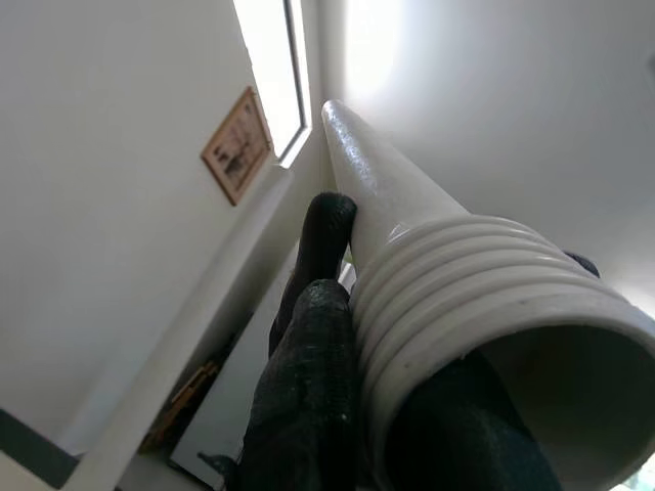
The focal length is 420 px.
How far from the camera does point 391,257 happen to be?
0.245 feet

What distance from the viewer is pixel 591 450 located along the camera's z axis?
0.234 feet

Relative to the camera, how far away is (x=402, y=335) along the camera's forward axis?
0.062 m

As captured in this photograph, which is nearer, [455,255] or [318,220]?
[455,255]

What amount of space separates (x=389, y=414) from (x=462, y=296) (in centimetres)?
2.0

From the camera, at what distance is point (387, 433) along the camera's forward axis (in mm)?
61

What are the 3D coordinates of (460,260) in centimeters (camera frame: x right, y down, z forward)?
(2.0, 0.2, 6.4)

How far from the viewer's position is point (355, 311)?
7.6cm

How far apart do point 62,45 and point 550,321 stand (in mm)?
1046

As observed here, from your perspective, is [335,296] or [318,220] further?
[318,220]

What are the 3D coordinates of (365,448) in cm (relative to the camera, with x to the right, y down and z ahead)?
(0.5, 2.9, 6.0)

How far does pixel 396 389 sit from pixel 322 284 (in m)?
0.032

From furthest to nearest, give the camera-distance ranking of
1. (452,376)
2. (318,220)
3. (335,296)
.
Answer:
(318,220) → (335,296) → (452,376)

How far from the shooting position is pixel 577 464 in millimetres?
71

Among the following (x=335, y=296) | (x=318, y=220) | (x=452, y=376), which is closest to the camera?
(x=452, y=376)

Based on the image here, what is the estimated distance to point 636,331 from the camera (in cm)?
5.9

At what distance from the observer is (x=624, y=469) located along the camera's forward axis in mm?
66

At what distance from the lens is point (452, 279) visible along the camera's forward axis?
0.204ft

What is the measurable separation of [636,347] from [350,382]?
0.145 feet

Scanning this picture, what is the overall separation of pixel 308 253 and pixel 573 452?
8.2 cm

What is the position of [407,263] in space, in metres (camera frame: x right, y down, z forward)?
(0.013, 0.003, 0.071)

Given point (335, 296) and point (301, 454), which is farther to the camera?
point (335, 296)

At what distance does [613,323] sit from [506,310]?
17 millimetres
